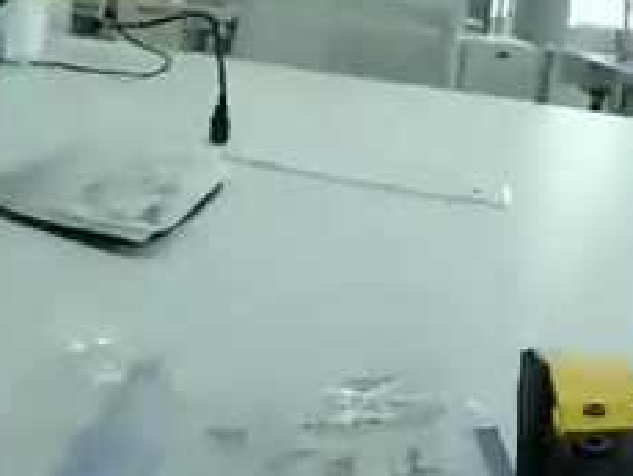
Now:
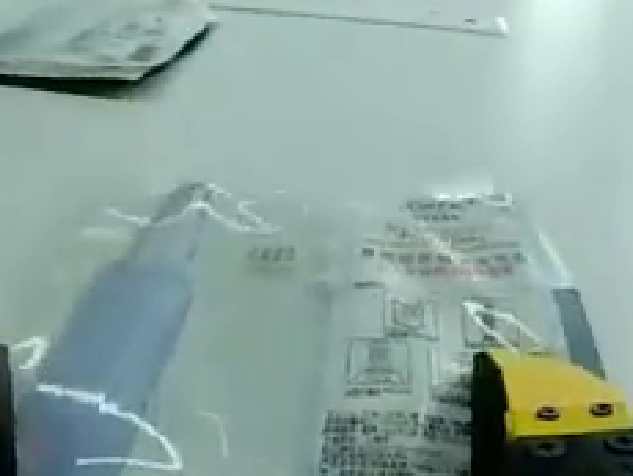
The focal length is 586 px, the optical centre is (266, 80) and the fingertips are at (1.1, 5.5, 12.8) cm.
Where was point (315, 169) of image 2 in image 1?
[287, 352]
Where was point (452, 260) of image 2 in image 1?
[380, 420]
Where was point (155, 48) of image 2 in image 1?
[163, 209]
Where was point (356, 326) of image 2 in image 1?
out of view
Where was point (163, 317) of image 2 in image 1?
out of view
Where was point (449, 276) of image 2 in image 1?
[377, 434]
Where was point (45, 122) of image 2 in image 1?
[51, 271]
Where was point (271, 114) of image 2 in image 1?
[261, 290]
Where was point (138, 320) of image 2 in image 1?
out of view
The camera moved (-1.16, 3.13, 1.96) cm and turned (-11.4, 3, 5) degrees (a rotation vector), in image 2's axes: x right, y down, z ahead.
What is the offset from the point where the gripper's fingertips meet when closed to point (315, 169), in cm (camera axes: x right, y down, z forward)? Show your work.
In image 1: (287, 352)
Lens distortion: too large to triangulate
Depth ≈ 21.7 cm
Right of the camera = (x − centre x) × depth ÷ focal length = (315 − 266) × 21.7 ÷ 586 = 1.8 cm
Down from the camera = (y − centre y) × depth ÷ focal length = (169 − 80) × 21.7 ÷ 586 = 3.3 cm
From the fingertips = (right, down, depth) − fingertips = (1.8, 3.3, 21.7) − (1.1, 5.5, 12.8) = (0.7, -2.2, 8.9) cm
Is that point where the fingertips would close? no
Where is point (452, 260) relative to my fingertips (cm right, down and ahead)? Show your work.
In image 1: (380, 420)
Lens distortion: too large to triangulate
Depth ≈ 16.2 cm
Right of the camera ≈ 5.5 cm
Down from the camera ≈ 5.3 cm
From the fingertips = (right, down, depth) − fingertips = (5.5, 5.3, 16.2) − (1.1, 5.5, 12.8) = (4.4, -0.2, 3.4) cm
Is that point where the fingertips would close? no
